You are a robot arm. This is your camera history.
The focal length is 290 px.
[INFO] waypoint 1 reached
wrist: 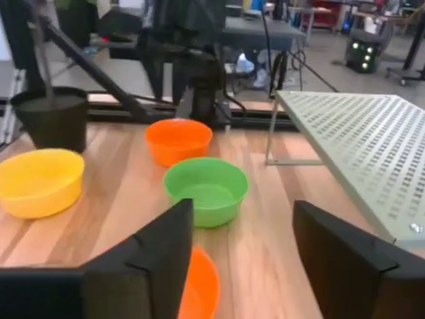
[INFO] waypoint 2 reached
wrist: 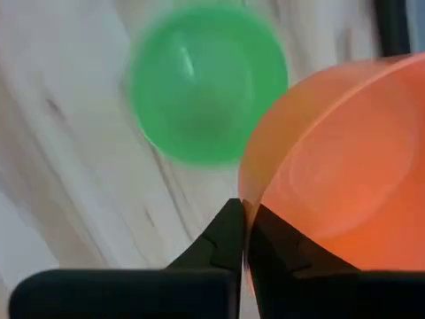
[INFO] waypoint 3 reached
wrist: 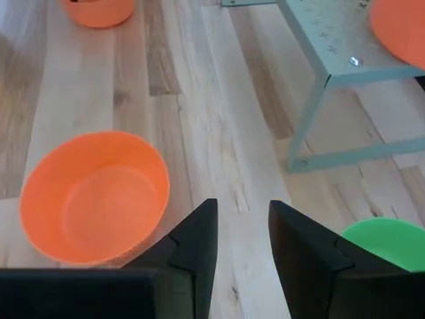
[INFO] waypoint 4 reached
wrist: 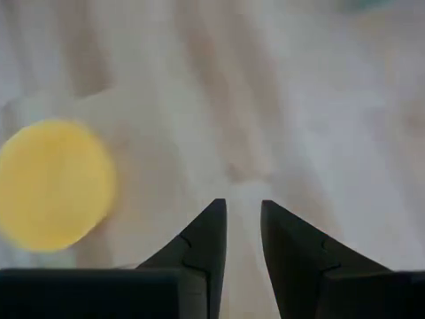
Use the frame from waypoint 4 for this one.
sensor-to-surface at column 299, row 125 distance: 0.289 m
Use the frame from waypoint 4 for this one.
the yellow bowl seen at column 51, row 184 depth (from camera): 0.297 m
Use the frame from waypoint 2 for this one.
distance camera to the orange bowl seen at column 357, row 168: 0.138 m
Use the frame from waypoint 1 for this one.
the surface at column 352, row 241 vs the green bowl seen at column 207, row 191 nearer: The surface at column 352, row 241
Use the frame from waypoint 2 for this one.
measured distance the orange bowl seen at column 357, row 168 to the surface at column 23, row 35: 0.241 m
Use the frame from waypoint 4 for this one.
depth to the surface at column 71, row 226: 0.275 m
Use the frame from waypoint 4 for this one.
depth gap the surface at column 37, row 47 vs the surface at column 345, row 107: 0.051 m
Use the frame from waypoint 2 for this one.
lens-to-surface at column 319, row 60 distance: 0.270 m
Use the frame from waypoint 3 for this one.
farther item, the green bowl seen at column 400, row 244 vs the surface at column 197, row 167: The surface at column 197, row 167
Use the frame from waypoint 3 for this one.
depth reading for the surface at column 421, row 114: 0.344 m
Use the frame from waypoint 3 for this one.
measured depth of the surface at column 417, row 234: 0.214 m
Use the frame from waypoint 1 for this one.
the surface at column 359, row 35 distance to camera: 4.129 m
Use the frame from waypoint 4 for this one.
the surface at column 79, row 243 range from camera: 0.291 m
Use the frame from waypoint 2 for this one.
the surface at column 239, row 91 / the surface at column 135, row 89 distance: 0.088 m
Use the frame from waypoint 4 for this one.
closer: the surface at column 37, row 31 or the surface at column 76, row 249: The surface at column 76, row 249
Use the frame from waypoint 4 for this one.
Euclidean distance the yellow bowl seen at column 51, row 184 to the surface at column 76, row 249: 0.071 m
